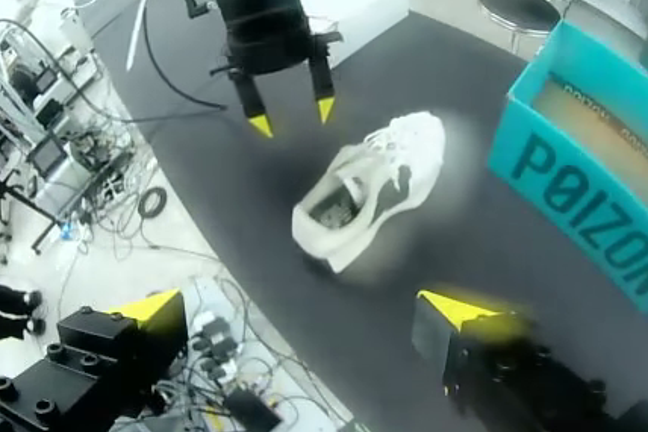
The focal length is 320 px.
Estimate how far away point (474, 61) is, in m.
0.568
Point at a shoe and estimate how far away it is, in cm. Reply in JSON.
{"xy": [380, 178], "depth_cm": 40.8}
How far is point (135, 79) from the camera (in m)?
0.881
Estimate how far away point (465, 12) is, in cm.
178.4
